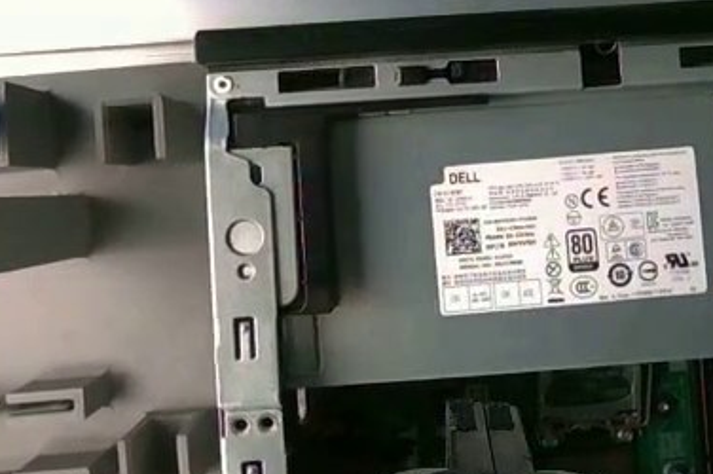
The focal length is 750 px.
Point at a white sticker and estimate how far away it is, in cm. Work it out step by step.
Position in the image: (575, 230)
Endpoints: (434, 243), (699, 220)
Size in the image = √((699 − 434)² + (243 − 220)²) = 266 px
Real size ≈ 7.7 cm
Depth = focal length × real size / size in the image = 750 × 7.7 / 266 = 21.7 cm
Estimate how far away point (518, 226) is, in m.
0.21
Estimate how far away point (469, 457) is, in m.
0.13
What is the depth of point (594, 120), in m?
0.22
